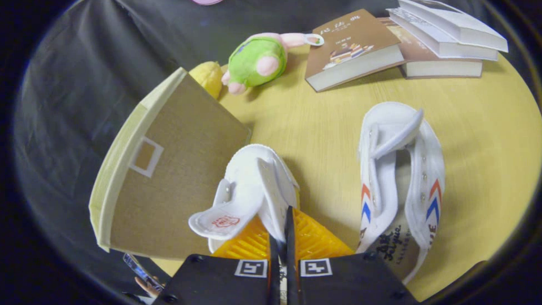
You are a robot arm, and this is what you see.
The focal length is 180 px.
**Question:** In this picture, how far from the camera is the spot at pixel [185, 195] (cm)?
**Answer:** 20.2

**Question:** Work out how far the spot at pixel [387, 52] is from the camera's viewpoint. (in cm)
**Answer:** 18.2

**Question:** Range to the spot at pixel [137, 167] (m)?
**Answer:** 0.151

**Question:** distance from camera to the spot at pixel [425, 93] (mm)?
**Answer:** 183

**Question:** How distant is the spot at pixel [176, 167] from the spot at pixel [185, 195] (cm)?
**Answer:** 4.1

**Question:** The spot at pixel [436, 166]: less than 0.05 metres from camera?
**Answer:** no

